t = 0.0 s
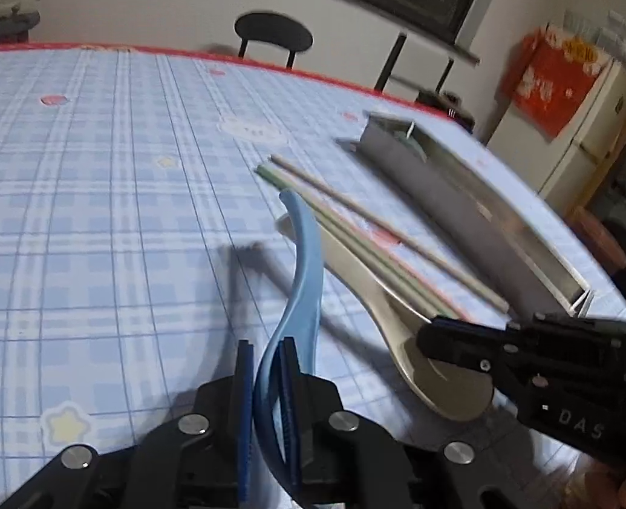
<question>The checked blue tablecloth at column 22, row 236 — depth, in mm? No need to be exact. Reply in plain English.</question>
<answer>Somewhere near 148 mm.</answer>
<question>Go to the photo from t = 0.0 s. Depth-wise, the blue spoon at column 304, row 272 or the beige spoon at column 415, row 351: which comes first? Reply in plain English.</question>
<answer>The blue spoon, it seems.</answer>
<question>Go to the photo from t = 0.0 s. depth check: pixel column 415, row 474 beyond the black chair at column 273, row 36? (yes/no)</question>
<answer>No.</answer>
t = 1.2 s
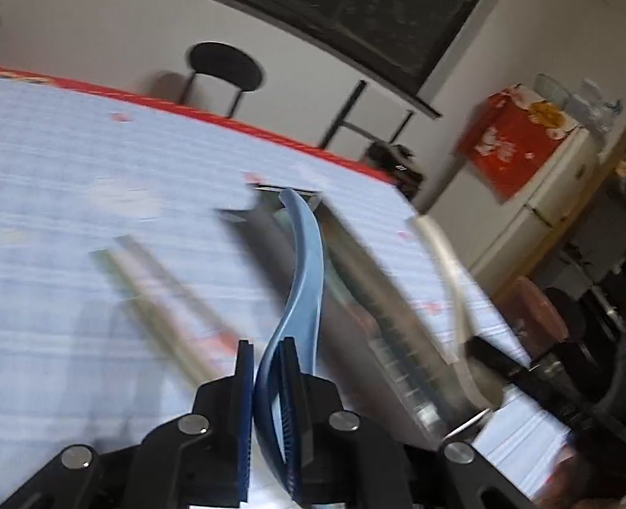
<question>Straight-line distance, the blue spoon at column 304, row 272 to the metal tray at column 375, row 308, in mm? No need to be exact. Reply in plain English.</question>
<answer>Close to 223 mm.</answer>
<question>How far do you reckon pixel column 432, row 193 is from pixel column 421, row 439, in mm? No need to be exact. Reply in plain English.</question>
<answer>Approximately 2131 mm.</answer>
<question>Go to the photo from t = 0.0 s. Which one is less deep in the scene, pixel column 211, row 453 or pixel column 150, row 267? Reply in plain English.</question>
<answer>The closer one is pixel column 211, row 453.</answer>
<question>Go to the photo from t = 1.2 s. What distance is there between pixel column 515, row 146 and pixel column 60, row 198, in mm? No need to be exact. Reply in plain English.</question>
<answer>roughly 1925 mm</answer>
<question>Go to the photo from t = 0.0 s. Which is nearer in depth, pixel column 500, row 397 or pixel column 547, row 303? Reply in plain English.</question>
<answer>The closer one is pixel column 500, row 397.</answer>
